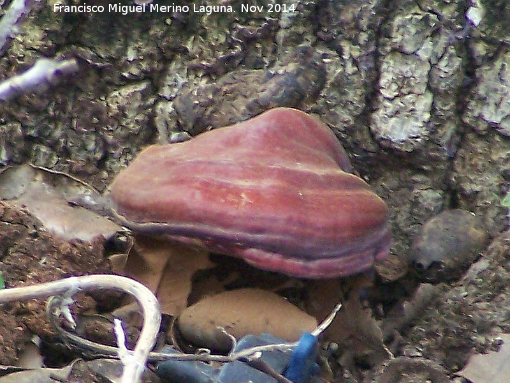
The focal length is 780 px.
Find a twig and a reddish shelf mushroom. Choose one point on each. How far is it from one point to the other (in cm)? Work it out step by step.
Twig: pixel (164, 355), depth ≈ 25.4 cm
Reddish shelf mushroom: pixel (260, 196), depth ≈ 27.3 cm
Gap in the image plane ≈ 6.1 cm
Depth gap = 27.3 - 25.4 = 1.9 cm
Distance = √(gap in the image plane² + depth gap²) = √(6.1² + 1.9²) = 6.4 cm
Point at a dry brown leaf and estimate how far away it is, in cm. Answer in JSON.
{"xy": [348, 318], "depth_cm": 31.0}
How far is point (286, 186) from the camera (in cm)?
27.7
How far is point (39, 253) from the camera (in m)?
0.306
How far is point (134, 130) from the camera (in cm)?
37.6
